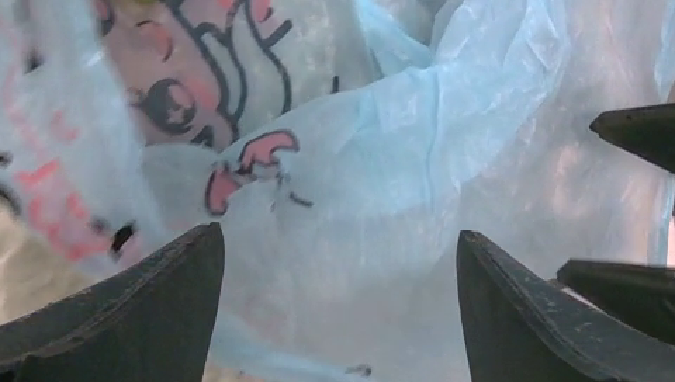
How far do you reckon pixel column 511, row 25 is from pixel column 449, row 76, in m? Digits only. 0.036
How distant is pixel column 595, row 25 from pixel column 272, row 11, in m? Digits only. 0.149
I want the one farther from the camera, pixel column 267, row 195 or pixel column 101, row 336. pixel column 267, row 195
Distance, pixel column 101, row 336 to pixel column 210, row 247, in m? Digits only. 0.054
Please tell me whether pixel column 449, row 76 or pixel column 210, row 247 is farther from the camera. pixel column 449, row 76
